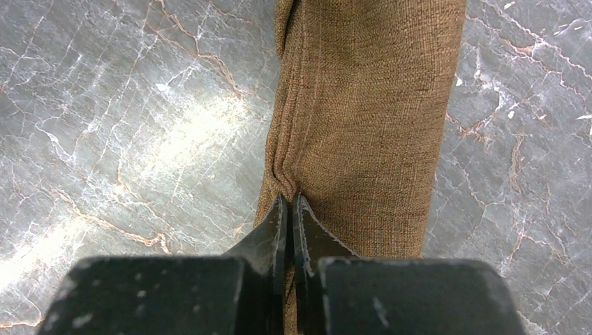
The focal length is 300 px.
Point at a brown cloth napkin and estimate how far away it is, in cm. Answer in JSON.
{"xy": [368, 50], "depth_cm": 13.4}
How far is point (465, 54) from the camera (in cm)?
15.1
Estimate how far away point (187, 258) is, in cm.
3.5
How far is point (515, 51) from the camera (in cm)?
15.0
